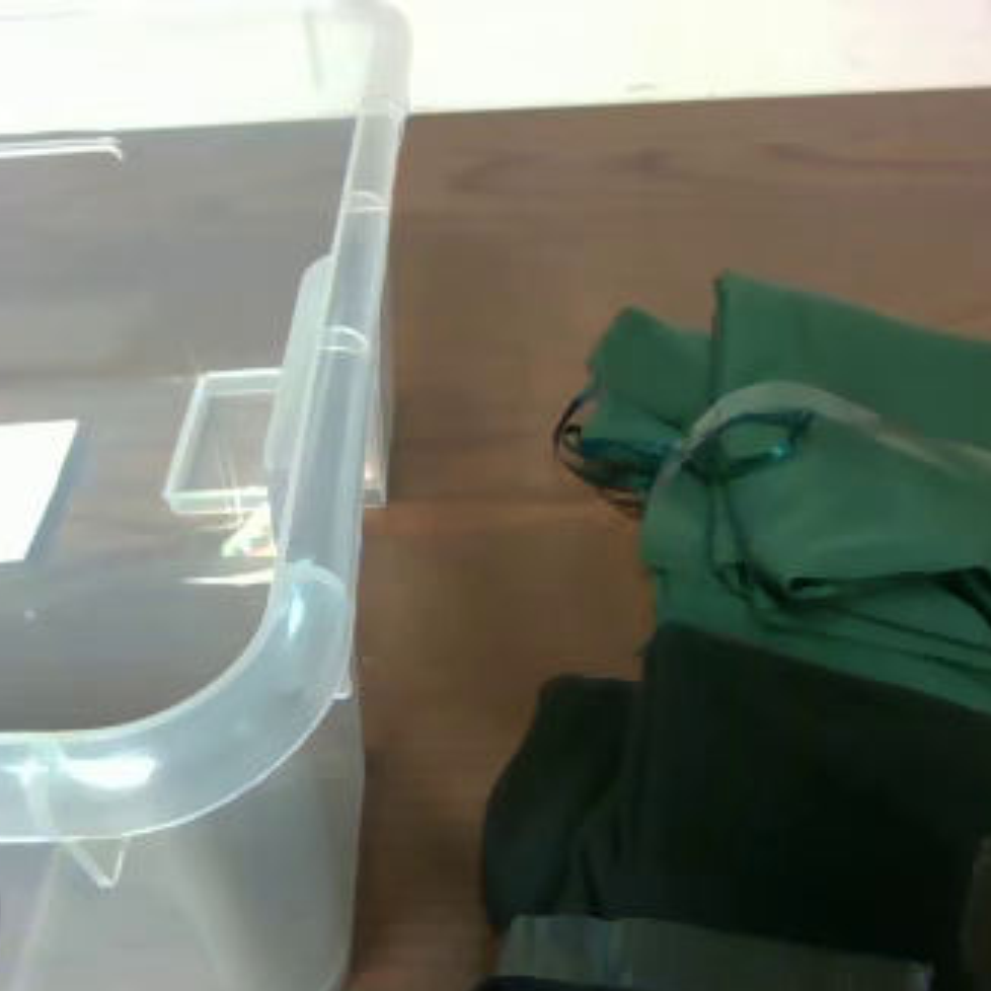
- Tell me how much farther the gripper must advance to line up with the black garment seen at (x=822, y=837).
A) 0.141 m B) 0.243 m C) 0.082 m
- C
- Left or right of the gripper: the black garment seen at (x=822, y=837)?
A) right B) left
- A
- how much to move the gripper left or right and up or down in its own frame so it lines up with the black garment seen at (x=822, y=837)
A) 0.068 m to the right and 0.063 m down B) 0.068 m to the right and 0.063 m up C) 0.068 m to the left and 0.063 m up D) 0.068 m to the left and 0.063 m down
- A
